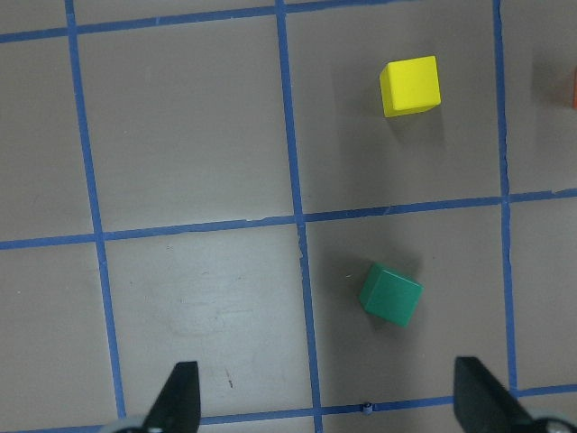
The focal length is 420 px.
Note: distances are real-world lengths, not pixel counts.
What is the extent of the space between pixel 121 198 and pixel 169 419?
0.422m

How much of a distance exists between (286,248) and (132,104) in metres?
0.245

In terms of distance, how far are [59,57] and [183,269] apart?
28.3 cm

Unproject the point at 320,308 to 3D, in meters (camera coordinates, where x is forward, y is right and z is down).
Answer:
(0.502, 0.036, 0.109)

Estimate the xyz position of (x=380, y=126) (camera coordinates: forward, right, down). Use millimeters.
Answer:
(483, 104, -106)

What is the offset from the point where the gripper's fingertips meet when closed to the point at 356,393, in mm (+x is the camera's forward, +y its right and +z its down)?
(350, 68, 157)

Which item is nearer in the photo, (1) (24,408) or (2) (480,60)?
(2) (480,60)

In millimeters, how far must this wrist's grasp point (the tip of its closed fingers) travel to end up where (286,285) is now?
341

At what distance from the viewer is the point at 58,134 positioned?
0.487 metres

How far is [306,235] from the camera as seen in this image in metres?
0.494

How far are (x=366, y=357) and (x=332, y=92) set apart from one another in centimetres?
31.7

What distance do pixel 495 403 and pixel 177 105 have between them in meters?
0.451

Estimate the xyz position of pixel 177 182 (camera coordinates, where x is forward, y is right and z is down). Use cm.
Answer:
(49.0, -13.3, -4.2)

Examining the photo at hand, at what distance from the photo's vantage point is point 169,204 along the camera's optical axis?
0.492 m

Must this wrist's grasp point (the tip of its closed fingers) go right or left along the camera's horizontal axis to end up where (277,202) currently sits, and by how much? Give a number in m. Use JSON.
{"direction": "left", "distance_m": 0.029}

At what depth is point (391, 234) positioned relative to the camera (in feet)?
1.618

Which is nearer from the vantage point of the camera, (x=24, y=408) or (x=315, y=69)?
(x=315, y=69)

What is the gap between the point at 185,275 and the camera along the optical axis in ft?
1.639

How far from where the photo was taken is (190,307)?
0.503 m

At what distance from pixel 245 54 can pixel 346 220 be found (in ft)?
0.732

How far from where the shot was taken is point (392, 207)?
490 mm

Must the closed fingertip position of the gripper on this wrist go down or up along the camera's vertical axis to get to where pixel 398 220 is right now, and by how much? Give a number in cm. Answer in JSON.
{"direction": "up", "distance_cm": 5.5}

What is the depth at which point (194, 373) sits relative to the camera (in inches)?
5.52

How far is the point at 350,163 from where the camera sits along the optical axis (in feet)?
1.596
